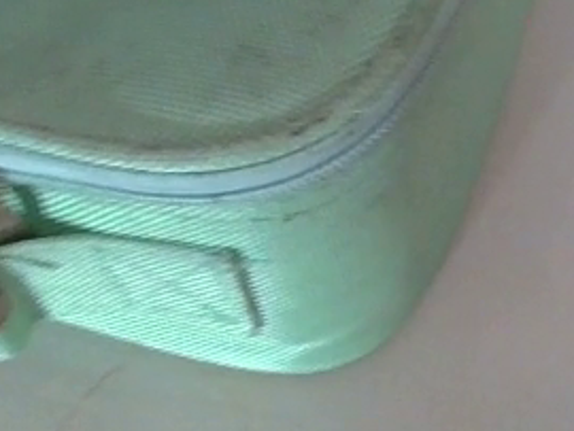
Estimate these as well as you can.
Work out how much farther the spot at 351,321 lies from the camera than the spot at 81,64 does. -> 3.7 centimeters
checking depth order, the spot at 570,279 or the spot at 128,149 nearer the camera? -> the spot at 128,149
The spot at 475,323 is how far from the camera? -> 21.1 centimeters
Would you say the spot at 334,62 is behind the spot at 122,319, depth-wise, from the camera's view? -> no
